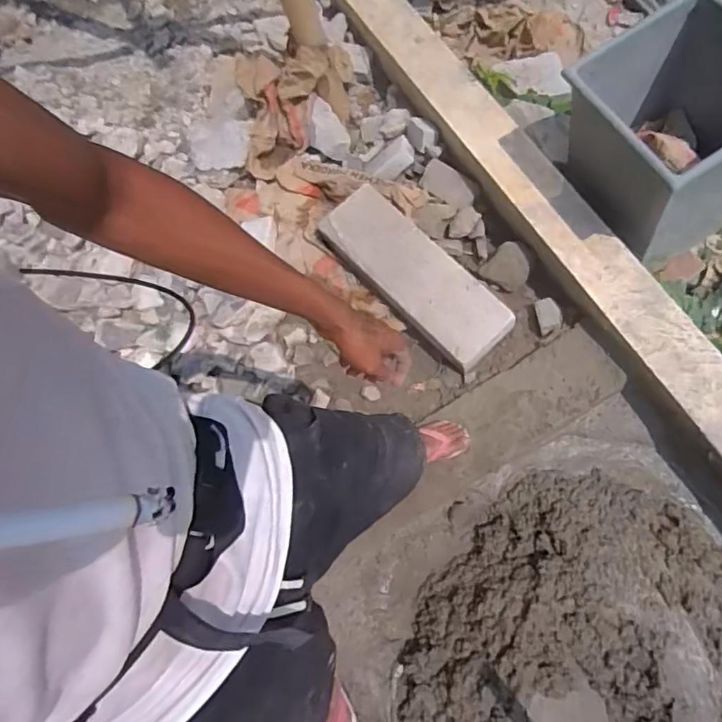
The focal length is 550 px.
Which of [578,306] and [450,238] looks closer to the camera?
[578,306]

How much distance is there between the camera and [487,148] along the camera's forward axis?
1469 mm

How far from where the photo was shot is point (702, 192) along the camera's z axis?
1264 mm

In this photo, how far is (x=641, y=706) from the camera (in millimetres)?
1123

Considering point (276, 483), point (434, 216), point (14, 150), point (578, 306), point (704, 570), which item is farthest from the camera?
point (434, 216)

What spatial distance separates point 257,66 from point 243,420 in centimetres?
160.4

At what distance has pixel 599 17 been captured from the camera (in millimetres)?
1805

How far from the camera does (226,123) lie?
5.714ft

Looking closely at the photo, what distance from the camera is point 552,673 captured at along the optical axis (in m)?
1.183

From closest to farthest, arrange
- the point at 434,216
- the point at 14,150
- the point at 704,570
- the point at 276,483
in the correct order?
the point at 14,150 → the point at 276,483 → the point at 704,570 → the point at 434,216

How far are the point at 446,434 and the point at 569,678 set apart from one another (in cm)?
60.0

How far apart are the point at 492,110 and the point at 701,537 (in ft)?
4.195

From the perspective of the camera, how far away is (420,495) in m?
1.375

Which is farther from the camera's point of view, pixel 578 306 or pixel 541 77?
pixel 541 77

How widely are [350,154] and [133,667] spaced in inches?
60.74

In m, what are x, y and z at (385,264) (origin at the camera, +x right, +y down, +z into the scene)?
(0.078, -0.265, 1.491)

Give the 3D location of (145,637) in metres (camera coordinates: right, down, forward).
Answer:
(-0.145, 0.191, 0.409)

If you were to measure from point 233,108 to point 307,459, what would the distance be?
150.4 centimetres

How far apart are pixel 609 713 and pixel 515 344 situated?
88.1 cm

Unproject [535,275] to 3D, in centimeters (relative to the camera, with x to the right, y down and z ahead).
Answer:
(49.0, -23.6, 146.1)

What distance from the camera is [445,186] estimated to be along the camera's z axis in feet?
5.320

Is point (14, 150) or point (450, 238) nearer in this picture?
point (14, 150)

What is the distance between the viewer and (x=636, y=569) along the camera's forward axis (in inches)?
46.62
